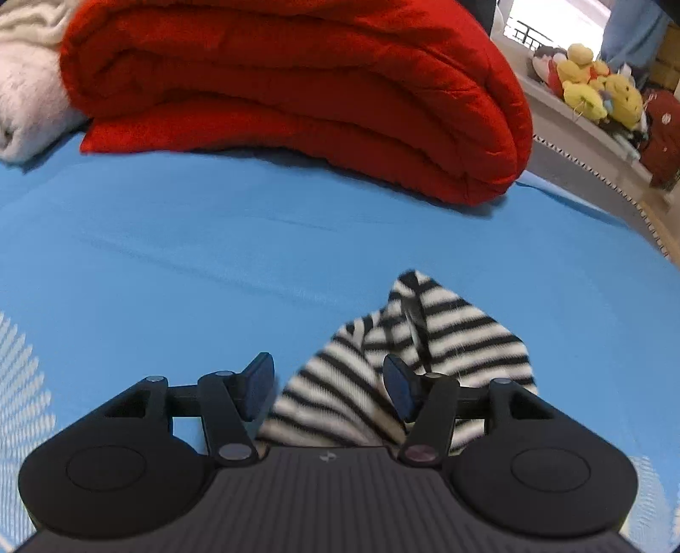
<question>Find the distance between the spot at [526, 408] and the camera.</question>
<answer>I'd say 73 mm.</answer>
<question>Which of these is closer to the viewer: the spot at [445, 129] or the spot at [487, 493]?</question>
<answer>The spot at [487, 493].</answer>
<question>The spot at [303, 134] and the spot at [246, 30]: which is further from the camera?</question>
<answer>The spot at [303, 134] lies farther out.</answer>
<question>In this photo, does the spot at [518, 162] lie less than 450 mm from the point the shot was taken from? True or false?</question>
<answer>true</answer>
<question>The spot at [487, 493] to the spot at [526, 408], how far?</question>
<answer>Approximately 41 mm.</answer>
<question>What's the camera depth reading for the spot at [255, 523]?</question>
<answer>Around 40 mm.</answer>
